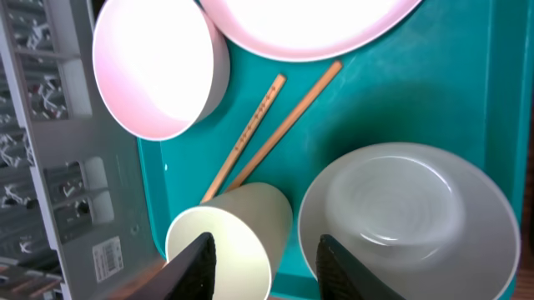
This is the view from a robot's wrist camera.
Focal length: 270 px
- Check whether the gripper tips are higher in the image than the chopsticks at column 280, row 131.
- No.
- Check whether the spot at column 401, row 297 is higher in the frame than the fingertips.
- No.
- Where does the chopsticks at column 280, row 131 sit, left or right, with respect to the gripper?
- The chopsticks at column 280, row 131 lie to the gripper's right.
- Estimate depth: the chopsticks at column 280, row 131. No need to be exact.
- The range from the camera to the chopsticks at column 280, row 131 is 221 mm.
